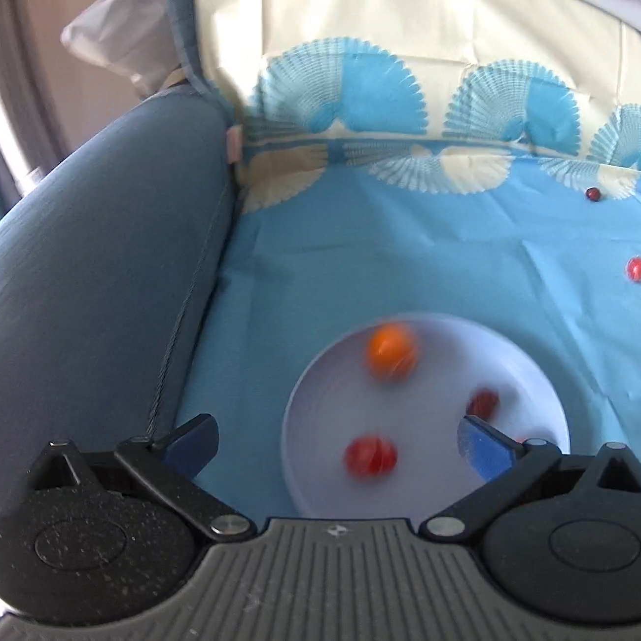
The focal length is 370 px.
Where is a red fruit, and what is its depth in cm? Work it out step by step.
Position in the image: (370, 455)
Endpoints: (343, 461), (397, 452)
Size in pixels = sqrt((397 - 343)^2 + (461 - 452)^2) = 55 px
Actual size ≈ 3.5 cm
Distance from the camera = focal length * actual size / size in pixels = 370 * 3.5 / 55 = 23.5 cm
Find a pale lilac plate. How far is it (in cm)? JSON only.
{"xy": [537, 375], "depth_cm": 24.7}
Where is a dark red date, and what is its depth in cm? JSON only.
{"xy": [483, 403], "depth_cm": 25.0}
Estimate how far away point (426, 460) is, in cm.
22.9
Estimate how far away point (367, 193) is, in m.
0.456
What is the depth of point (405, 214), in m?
0.422
